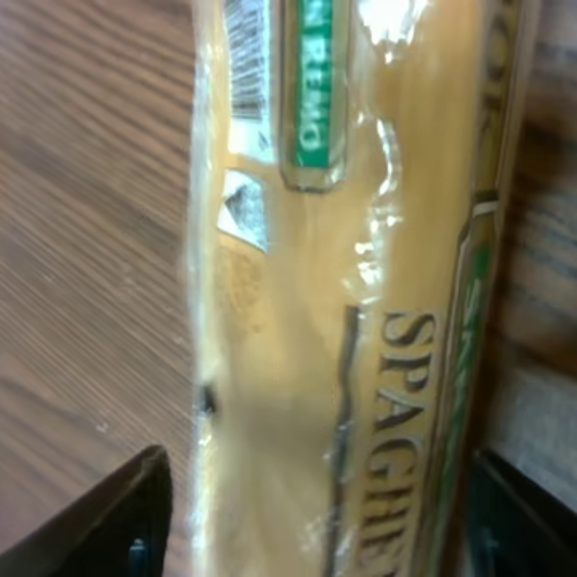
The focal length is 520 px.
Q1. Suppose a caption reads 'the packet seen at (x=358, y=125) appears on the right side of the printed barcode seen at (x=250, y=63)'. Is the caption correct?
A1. Yes

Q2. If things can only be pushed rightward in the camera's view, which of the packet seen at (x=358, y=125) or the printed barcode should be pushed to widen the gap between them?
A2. The packet

